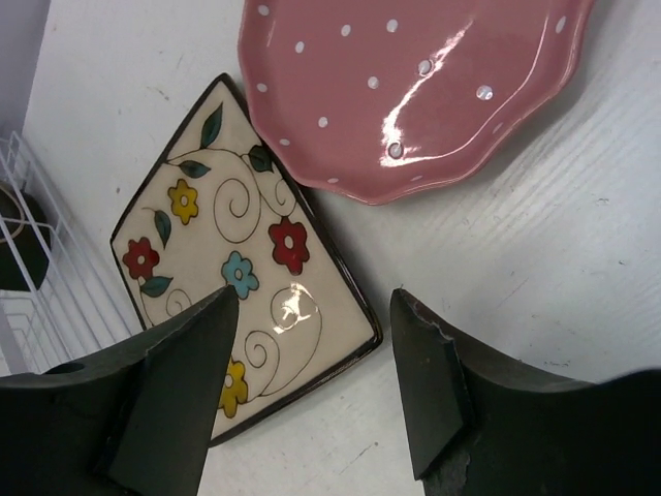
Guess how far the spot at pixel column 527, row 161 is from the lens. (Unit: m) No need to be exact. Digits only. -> 0.19
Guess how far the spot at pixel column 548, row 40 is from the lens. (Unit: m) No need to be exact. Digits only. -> 0.17
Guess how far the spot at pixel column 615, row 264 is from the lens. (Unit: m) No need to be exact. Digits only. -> 0.17
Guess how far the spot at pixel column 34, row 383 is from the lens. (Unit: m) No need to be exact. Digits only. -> 0.06
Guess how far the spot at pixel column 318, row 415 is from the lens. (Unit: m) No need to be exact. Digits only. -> 0.28
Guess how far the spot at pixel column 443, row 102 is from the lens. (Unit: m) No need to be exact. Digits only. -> 0.20
